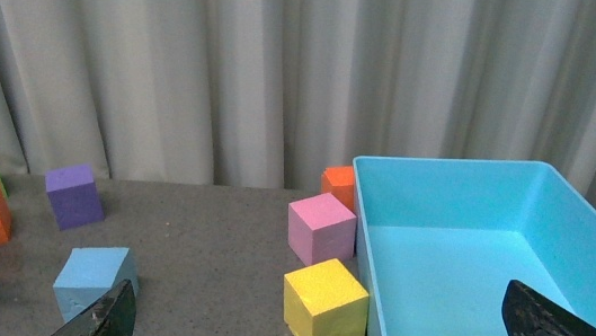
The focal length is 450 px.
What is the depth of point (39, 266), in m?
0.539
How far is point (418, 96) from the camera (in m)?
0.652
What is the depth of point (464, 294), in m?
0.491
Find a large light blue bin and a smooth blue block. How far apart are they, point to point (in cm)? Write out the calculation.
Large light blue bin: at (451, 228), depth ≈ 59.9 cm
Smooth blue block: at (94, 271), depth ≈ 43.4 cm
Difference across the image ≈ 41.3 cm
Depth difference = 59.9 − 43.4 = 16.5 cm
Distance = √(difference across the image² + depth difference²) = √(41.3² + 16.5²) = 44.5 cm
